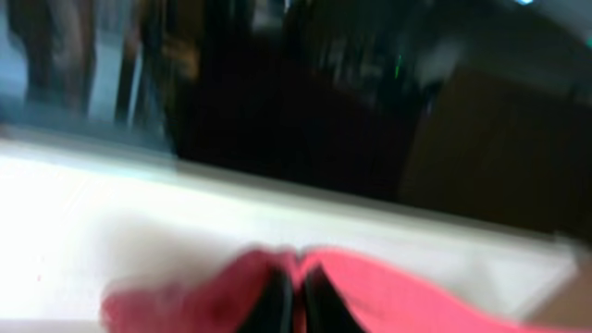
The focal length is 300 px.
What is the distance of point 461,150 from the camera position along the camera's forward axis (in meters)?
0.762

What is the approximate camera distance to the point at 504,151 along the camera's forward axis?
30.53 inches

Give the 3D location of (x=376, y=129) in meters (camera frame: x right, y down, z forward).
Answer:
(0.200, -0.097, 0.760)

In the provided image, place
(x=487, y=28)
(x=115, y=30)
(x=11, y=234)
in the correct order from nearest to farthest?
(x=11, y=234) < (x=115, y=30) < (x=487, y=28)

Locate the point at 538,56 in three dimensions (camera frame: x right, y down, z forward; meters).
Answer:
(0.673, -0.309, 0.831)

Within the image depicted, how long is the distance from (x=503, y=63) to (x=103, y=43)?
104.5cm

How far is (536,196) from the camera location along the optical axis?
817 millimetres

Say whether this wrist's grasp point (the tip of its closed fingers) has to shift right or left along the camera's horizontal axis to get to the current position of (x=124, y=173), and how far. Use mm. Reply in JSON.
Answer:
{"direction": "left", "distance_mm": 264}

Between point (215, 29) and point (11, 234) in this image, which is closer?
point (11, 234)

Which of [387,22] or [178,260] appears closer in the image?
[178,260]

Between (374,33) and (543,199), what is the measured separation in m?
0.650

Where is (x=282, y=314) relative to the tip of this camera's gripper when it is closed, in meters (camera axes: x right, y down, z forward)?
(-0.002, -0.002, -0.031)

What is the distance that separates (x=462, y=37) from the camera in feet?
2.617

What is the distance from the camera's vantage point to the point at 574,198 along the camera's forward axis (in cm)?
82.8

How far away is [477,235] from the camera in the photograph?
0.699 metres

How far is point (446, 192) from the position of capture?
784 millimetres

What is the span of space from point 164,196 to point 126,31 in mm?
461

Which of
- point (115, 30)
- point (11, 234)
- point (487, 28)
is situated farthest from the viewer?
point (487, 28)

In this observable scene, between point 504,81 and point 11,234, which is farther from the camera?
point 504,81

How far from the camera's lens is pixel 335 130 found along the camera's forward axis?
0.754m

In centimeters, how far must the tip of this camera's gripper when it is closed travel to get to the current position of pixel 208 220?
44.2

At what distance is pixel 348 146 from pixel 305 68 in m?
0.218

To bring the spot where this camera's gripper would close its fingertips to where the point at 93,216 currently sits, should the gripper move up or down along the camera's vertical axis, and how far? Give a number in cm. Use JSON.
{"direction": "down", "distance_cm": 4.4}

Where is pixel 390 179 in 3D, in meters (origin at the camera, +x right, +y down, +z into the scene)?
(0.244, 0.033, 0.790)

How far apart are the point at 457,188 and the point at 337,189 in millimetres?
316

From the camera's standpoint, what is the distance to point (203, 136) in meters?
0.737

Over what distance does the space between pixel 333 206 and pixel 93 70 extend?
25.63 inches
